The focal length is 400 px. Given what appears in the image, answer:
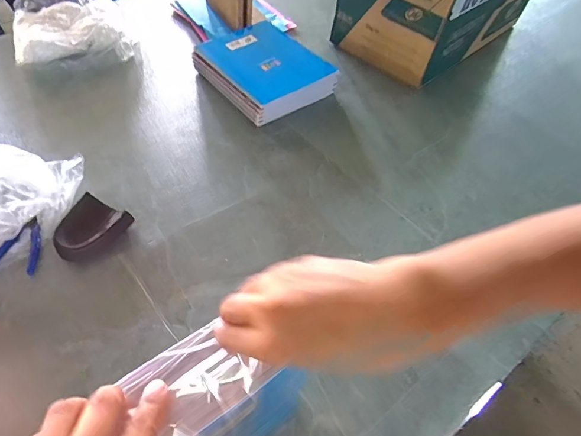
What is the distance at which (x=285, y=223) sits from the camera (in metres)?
0.66

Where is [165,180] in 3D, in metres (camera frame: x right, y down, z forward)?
(-0.229, -0.069, 0.706)

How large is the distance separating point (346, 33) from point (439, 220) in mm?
539

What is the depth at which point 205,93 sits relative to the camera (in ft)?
2.81

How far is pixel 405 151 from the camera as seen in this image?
0.82 metres

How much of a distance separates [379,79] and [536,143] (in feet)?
1.14

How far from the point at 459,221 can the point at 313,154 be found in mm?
283

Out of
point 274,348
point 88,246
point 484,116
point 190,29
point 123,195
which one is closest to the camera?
point 274,348

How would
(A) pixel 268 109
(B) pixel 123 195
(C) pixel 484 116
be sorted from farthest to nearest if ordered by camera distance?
1. (C) pixel 484 116
2. (A) pixel 268 109
3. (B) pixel 123 195

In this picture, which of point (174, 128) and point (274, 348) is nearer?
point (274, 348)

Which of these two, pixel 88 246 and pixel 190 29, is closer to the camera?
pixel 88 246

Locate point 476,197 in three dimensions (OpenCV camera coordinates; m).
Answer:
(0.320, -0.034, 0.736)

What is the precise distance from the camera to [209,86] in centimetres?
87.3

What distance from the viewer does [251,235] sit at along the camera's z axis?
2.100 ft

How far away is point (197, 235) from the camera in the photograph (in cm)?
63.0

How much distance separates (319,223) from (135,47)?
666 millimetres

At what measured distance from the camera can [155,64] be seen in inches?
39.11

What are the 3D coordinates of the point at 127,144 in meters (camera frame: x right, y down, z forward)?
(-0.320, -0.143, 0.749)

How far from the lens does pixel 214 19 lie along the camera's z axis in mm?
1071

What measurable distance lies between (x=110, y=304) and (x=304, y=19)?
96.1cm

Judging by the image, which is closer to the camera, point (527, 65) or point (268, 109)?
point (268, 109)

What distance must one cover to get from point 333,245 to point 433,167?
0.30 meters

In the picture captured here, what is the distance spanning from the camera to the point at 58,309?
0.52m
